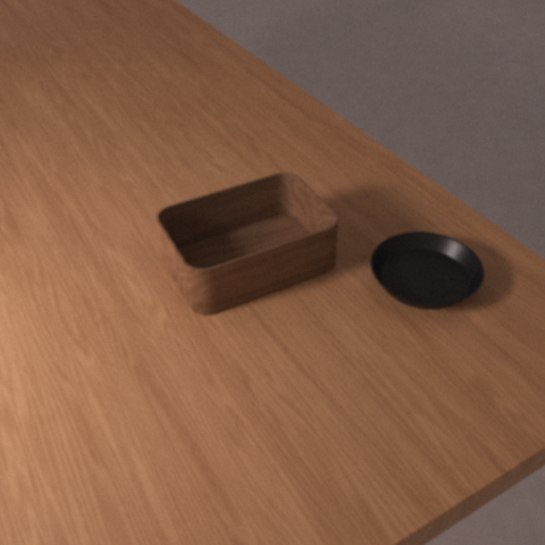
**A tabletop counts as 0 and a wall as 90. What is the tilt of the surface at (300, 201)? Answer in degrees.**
90°

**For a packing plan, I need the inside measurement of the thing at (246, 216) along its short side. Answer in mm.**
104 millimeters

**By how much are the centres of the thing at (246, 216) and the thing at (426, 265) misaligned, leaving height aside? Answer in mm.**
174 millimeters

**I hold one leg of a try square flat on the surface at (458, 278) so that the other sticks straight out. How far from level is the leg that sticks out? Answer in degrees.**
90°

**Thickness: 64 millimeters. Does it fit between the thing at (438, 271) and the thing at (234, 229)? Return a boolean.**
false

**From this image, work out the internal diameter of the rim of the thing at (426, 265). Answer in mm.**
103 millimeters

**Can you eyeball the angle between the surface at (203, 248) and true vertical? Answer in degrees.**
89°

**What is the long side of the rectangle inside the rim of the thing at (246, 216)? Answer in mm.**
152 millimeters

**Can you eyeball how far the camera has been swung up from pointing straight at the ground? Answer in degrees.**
49°

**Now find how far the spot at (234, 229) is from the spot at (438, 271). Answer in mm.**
216 millimeters

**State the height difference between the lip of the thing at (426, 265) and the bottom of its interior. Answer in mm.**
14 millimeters

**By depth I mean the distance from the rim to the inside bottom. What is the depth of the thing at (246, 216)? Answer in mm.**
53 millimeters

